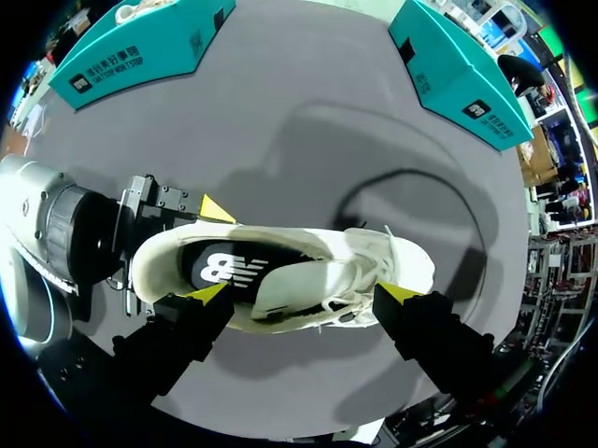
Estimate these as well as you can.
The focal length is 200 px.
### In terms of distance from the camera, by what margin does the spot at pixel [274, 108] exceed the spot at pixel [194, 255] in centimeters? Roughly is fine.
8 cm

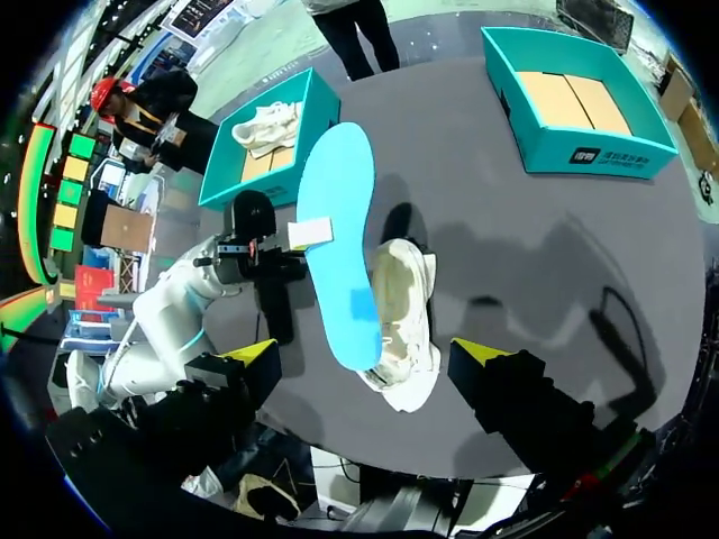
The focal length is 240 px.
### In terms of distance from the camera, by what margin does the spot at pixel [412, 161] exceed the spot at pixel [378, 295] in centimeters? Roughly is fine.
8 cm

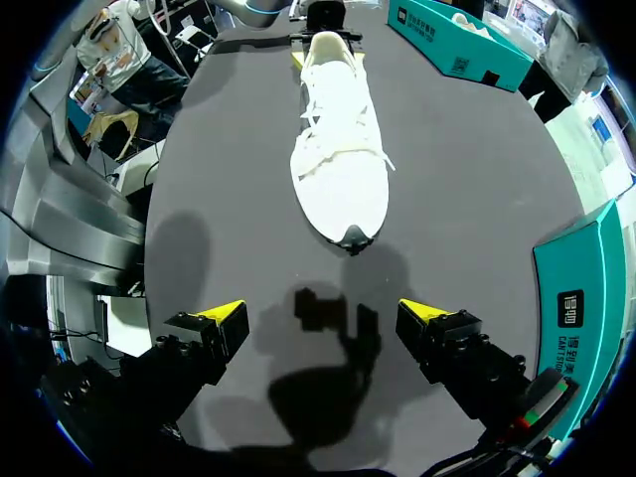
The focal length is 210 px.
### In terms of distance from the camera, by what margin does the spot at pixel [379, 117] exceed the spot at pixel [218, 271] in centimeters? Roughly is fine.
5 cm

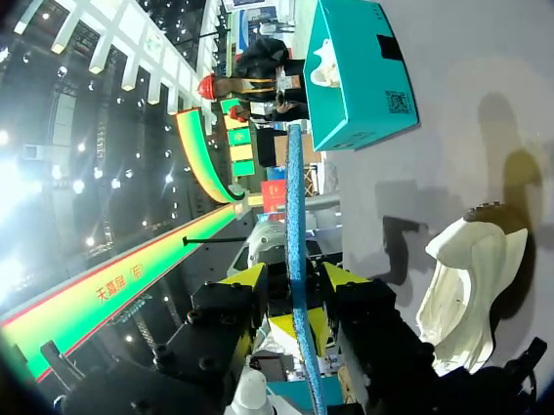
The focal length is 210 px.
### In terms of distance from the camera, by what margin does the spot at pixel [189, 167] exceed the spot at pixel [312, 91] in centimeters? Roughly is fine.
661 cm

